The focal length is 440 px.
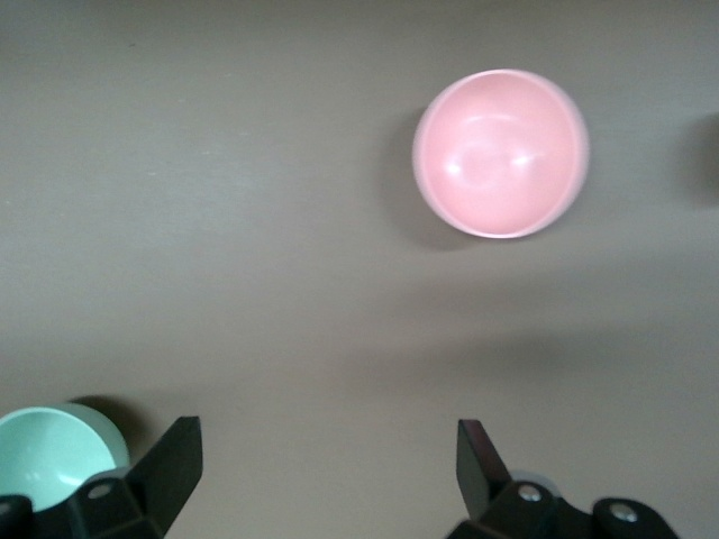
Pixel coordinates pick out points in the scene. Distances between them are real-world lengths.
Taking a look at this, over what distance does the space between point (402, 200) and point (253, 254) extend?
0.510 ft

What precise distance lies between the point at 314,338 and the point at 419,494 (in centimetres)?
19.4

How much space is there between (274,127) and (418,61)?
5.88 inches

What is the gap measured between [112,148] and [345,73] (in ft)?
0.789

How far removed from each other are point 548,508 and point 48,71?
1.767ft

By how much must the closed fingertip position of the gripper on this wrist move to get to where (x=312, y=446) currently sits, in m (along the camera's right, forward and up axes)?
(-0.040, 0.280, -0.120)

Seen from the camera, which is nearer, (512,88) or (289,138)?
(512,88)

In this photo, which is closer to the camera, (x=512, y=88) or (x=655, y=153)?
(x=512, y=88)

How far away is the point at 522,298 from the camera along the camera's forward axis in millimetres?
422

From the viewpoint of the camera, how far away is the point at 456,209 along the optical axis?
0.386 meters

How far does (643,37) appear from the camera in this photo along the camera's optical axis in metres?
0.395

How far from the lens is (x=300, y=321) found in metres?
0.433

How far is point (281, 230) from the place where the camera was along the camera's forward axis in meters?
0.426

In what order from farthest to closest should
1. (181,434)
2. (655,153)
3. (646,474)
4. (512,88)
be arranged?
(646,474) > (655,153) > (512,88) > (181,434)

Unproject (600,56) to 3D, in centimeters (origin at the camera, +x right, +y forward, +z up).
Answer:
(22.0, 39.9, 19.9)

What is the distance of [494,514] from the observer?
0.313 ft

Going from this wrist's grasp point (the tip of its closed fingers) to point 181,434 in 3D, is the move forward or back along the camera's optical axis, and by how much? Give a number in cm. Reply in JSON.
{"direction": "back", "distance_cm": 3.0}

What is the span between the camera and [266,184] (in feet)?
1.386

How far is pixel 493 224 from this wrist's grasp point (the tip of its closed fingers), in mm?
272

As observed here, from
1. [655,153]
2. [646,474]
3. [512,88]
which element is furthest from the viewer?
[646,474]

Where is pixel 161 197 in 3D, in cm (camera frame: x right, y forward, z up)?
(-19.9, 42.8, 7.4)

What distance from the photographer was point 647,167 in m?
0.406

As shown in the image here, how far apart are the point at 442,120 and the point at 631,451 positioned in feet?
1.227

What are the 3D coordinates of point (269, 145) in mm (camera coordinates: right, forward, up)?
(-90, 419, 122)

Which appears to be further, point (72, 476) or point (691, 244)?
point (72, 476)

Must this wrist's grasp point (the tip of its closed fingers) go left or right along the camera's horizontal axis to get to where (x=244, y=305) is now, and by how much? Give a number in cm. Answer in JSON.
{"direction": "left", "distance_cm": 10.7}

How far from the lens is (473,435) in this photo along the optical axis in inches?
5.22
